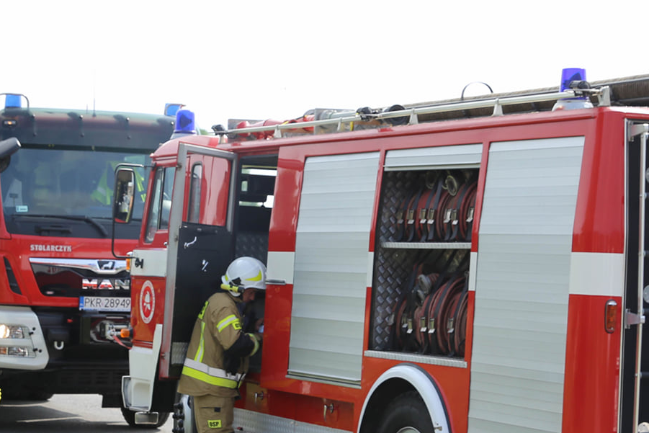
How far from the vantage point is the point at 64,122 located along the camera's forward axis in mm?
13077

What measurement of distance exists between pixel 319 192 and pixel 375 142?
0.66m

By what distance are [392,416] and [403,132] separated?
167 centimetres

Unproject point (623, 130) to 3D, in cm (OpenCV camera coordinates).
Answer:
(139, -40, 653)

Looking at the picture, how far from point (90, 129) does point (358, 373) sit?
18.7 ft

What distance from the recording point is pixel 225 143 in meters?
10.4

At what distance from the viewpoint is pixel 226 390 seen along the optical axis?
9.42m

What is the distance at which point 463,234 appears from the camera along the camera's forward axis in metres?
7.74

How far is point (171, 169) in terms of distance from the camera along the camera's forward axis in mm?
10725

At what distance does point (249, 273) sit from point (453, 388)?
2.38 metres

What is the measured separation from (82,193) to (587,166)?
739 cm

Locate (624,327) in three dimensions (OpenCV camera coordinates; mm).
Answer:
(1388, 515, 6439)

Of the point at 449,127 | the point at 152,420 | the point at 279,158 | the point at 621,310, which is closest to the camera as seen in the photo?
the point at 621,310

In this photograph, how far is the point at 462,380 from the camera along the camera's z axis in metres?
7.36

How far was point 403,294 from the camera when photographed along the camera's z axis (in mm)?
8313

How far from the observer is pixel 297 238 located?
9.12 metres

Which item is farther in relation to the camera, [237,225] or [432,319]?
[237,225]

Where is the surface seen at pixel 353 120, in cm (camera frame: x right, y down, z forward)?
(18, -61, 891)

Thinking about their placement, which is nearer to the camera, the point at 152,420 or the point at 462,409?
the point at 462,409

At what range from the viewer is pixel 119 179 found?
11.1 m

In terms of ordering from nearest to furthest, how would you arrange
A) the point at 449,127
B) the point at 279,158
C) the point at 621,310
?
the point at 621,310 → the point at 449,127 → the point at 279,158

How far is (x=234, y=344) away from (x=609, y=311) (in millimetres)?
3448
